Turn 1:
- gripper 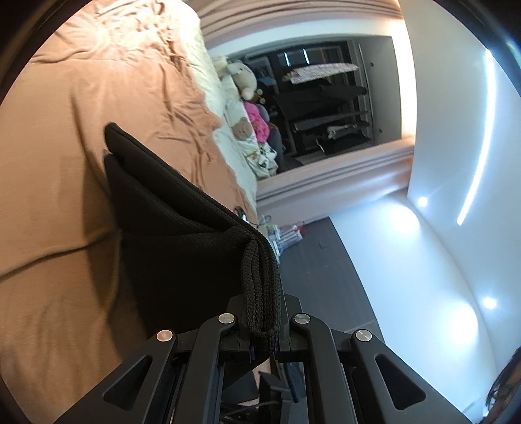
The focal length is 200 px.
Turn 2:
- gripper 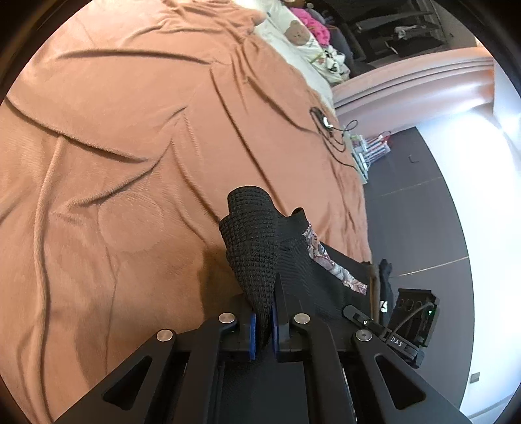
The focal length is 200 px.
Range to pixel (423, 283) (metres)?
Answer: Pixel (423, 283) sits 1.05 metres from the camera.
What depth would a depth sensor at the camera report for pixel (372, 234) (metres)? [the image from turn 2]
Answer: The depth of pixel (372, 234) is 1.45 metres.
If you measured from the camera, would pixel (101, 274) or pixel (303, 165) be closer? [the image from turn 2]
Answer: Of the two, pixel (101, 274) and pixel (303, 165), the one nearest the camera is pixel (101, 274).
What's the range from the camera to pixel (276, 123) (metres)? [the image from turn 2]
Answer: The camera sees pixel (276, 123) at a depth of 0.37 metres.
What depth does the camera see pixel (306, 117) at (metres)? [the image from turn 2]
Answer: In camera coordinates, pixel (306, 117) has a depth of 0.49 metres.
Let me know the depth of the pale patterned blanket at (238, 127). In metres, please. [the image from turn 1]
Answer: The camera sees the pale patterned blanket at (238, 127) at a depth of 1.53 metres.
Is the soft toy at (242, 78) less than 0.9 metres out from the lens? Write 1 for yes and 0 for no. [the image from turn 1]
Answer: 0
